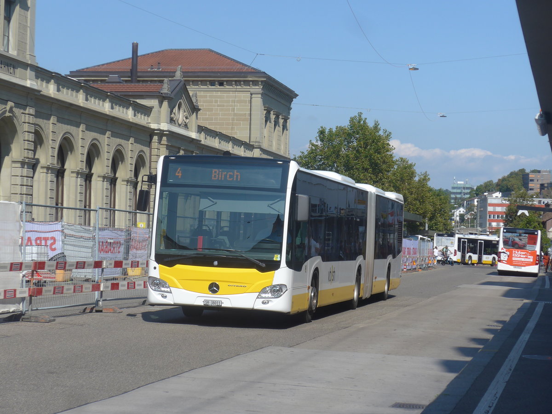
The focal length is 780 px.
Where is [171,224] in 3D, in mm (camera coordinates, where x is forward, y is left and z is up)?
(13398, 1799, -297)

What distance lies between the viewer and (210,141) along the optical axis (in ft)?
164

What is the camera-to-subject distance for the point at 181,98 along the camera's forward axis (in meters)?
44.4

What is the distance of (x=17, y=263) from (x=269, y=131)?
176 feet

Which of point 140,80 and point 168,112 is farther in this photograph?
point 140,80

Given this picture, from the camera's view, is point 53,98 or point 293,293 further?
point 53,98

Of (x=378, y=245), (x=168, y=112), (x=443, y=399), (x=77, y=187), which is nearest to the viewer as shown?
(x=443, y=399)

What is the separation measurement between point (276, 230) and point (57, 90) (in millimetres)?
21503

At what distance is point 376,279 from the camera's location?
69.3ft

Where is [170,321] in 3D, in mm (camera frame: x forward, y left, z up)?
(14008, 1889, -2063)

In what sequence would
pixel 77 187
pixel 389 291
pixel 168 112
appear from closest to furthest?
pixel 389 291 → pixel 77 187 → pixel 168 112

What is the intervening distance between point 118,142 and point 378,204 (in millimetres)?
20305

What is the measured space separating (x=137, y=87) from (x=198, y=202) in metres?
31.4

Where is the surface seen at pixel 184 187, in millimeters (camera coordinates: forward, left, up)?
(13516, 1592, 339)

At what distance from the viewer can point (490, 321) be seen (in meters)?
16.1

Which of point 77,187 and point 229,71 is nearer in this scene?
point 77,187

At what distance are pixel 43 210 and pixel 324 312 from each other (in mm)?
6876

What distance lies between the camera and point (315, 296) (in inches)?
591

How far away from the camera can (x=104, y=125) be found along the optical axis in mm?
36625

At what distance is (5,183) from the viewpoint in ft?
94.8

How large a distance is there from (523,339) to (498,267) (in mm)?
38713

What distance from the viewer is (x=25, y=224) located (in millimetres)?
13602

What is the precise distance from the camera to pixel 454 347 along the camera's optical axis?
1155 centimetres
